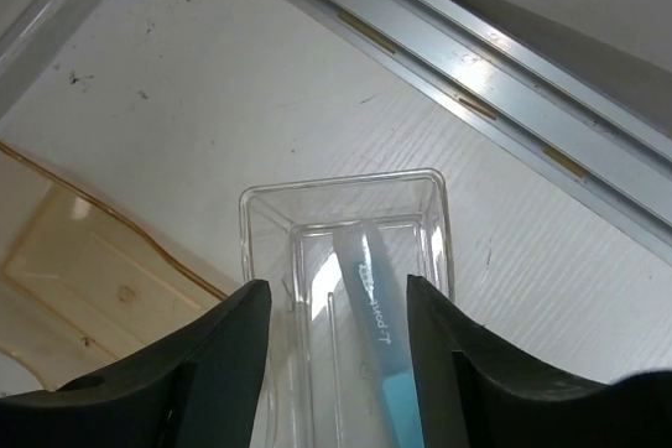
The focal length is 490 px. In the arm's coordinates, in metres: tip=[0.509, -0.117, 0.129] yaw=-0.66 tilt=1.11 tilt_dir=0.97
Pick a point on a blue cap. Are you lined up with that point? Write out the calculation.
Blue cap: pixel (397, 389)
Where the gripper would land if it went straight down: (367, 305)
Gap right in the image: about 0.013 m
Gap up in the image: about -0.037 m
Image right, in the arm's axes = (cos(yaw), sin(yaw)) = (cos(-0.66), sin(-0.66)) = (0.790, -0.613)
Image up, in the arm's axes = (-sin(yaw), cos(yaw)) = (0.613, 0.790)
Move = gap right * image right + gap up * image up = 0.013 * (0.790, -0.613) + (-0.037) * (0.613, 0.790) = (-0.012, -0.037) m
Target = tip + move = (0.509, -0.117) + (-0.012, -0.037) = (0.497, -0.154) m
Distance to move = sqrt((-0.012)^2 + (-0.037)^2) = 0.039 m
Lined up (within 0.02 m)? 0.039 >= 0.02, so no
